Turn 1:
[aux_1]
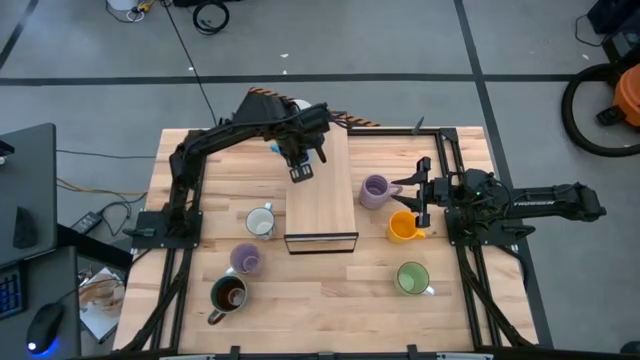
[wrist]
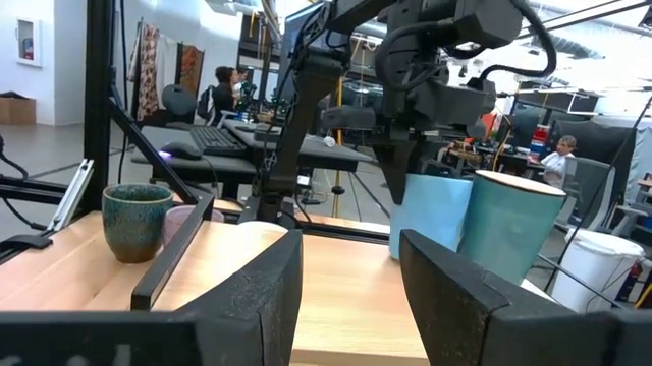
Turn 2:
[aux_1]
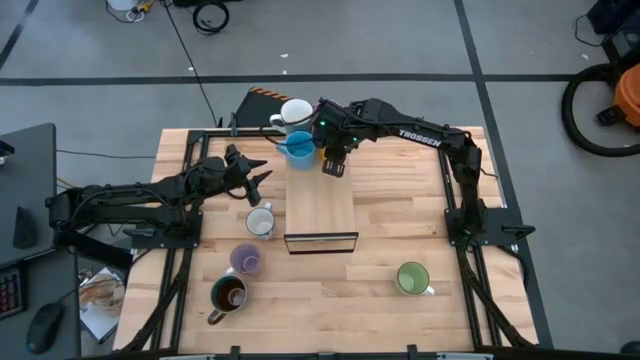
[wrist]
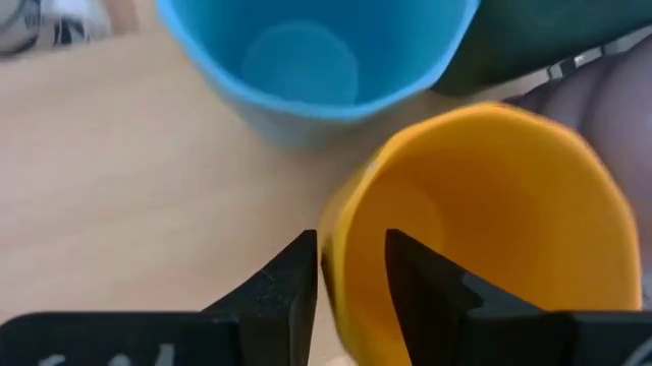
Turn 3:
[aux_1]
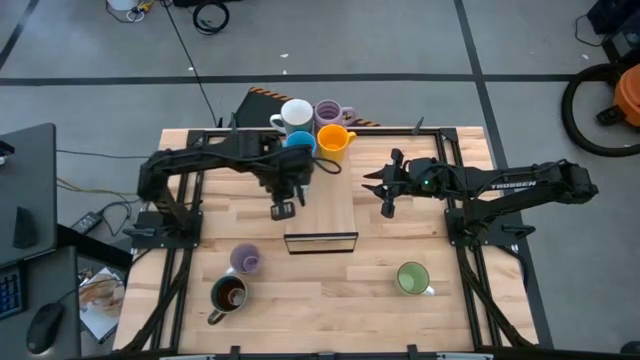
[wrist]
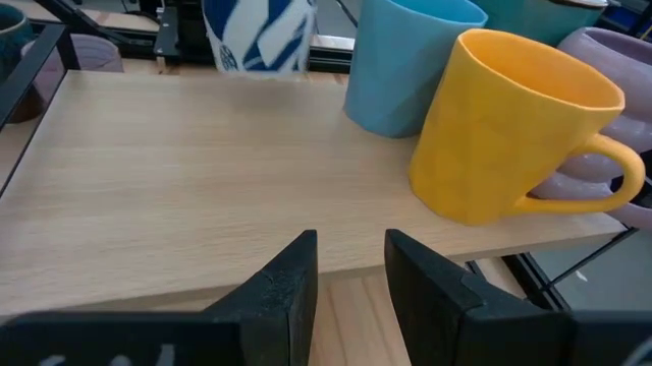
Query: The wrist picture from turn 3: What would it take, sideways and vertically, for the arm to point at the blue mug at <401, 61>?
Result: 4.3cm to the right / 5.5cm up.
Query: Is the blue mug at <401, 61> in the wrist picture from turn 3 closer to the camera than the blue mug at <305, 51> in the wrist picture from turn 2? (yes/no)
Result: No.
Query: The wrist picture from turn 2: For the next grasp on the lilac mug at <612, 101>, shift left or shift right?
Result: Right.
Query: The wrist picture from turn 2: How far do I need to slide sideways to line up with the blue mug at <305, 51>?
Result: 2.1cm to the left.
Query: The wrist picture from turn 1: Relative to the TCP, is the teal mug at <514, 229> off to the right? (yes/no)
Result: Yes.
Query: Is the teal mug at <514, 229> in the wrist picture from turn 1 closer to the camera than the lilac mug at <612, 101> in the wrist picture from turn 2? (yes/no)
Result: No.
